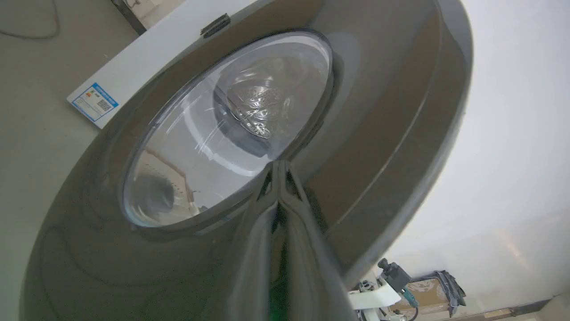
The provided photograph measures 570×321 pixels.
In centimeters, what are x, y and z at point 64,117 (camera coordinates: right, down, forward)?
(-54.0, -9.1, 51.6)

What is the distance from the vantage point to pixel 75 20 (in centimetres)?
60.5

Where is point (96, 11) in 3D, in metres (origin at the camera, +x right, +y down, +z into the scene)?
(-0.609, -0.470, 0.677)

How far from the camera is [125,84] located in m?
0.510

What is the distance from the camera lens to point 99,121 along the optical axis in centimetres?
58.0

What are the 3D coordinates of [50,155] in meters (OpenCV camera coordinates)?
(-0.524, 0.002, 0.469)

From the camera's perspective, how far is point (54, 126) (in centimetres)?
49.1

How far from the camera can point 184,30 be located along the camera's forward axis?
1.401 feet

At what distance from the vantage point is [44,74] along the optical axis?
0.500 m

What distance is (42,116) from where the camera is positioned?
47.6cm

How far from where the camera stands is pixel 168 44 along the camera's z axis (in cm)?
44.8

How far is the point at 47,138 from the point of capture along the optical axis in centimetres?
47.3
